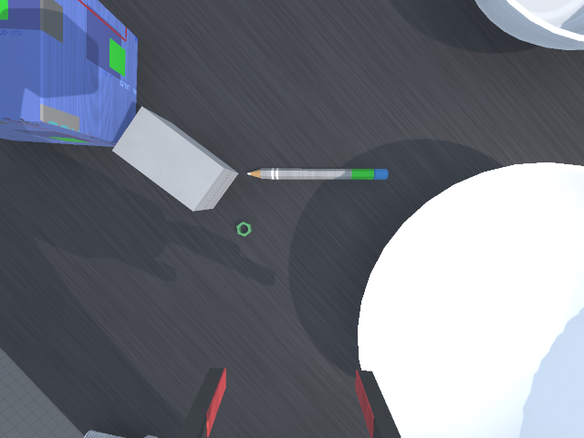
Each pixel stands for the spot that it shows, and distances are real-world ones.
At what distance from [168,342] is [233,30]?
0.239 m

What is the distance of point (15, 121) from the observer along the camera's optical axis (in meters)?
0.146

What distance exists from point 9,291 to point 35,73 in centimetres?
18.7

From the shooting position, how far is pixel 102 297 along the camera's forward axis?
22.9cm

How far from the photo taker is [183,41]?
212 millimetres

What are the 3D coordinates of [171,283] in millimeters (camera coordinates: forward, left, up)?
(226, 93, -50)

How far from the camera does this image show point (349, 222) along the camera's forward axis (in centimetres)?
21.7

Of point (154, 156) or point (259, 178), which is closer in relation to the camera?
point (154, 156)

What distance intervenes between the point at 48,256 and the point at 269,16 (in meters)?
0.246

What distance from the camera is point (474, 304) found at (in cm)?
21.3

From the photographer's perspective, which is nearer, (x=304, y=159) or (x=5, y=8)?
(x=5, y=8)

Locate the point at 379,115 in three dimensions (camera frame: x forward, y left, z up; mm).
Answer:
(210, -62, 74)

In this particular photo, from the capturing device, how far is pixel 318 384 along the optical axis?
0.227 meters

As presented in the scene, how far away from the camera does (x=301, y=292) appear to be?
22.2cm

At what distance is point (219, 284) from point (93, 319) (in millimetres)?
105

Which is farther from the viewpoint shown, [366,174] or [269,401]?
[269,401]

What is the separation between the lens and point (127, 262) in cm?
22.6
